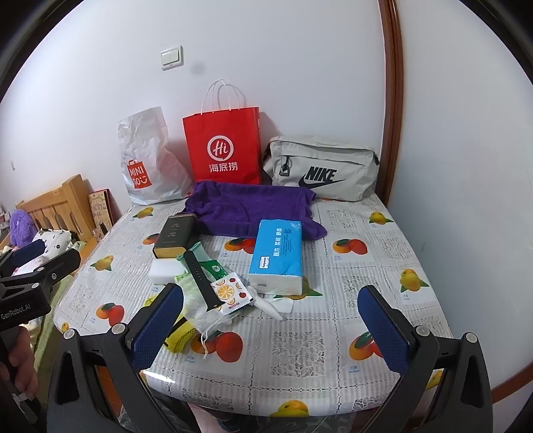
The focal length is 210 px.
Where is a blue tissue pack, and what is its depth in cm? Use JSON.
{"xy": [274, 272], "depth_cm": 32.7}
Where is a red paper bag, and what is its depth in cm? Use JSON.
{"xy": [223, 139], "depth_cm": 58.1}
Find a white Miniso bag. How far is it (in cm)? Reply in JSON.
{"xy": [154, 176], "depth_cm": 56.0}
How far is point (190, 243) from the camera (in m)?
0.41
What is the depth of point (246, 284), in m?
0.38
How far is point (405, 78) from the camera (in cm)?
47.0
